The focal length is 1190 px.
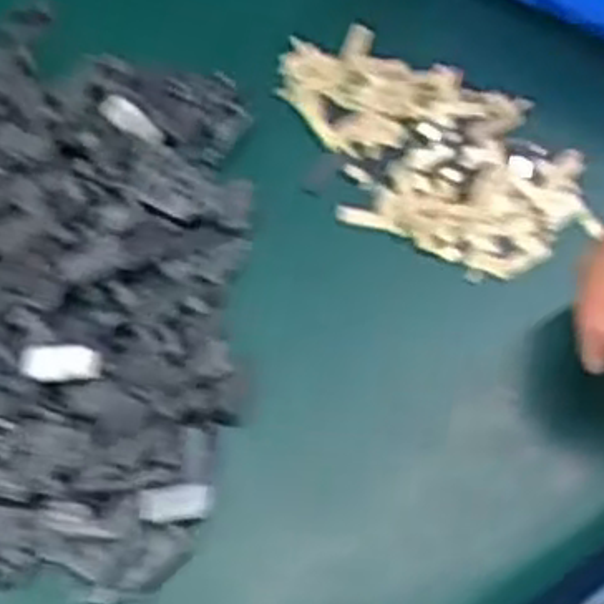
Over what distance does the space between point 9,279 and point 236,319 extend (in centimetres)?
7.7

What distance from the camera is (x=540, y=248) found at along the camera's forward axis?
1.406 feet

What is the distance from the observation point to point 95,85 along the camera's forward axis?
443 millimetres

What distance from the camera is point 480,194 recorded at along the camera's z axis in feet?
1.426

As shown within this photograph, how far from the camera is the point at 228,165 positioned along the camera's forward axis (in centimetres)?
43.4

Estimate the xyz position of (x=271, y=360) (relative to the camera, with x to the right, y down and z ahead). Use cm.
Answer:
(-1.0, 2.0, 41.3)

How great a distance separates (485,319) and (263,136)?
10.5 cm

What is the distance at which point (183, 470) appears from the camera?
1.286 feet

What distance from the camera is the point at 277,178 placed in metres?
0.433

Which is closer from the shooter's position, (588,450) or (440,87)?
(588,450)

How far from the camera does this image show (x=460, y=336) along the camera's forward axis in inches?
16.41

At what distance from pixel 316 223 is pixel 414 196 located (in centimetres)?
3.7

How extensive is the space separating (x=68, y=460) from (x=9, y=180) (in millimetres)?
99

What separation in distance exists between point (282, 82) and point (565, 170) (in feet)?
0.370

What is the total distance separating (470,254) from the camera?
42.7cm

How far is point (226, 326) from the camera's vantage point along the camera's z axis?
0.412 meters

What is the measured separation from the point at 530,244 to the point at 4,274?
0.184 meters

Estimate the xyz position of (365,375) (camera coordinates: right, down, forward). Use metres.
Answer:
(0.022, 0.025, 0.414)

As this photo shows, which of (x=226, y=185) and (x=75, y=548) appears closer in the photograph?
(x=75, y=548)

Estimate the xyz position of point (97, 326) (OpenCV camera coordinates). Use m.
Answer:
(-0.068, 0.008, 0.406)

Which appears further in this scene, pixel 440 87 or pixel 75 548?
pixel 440 87
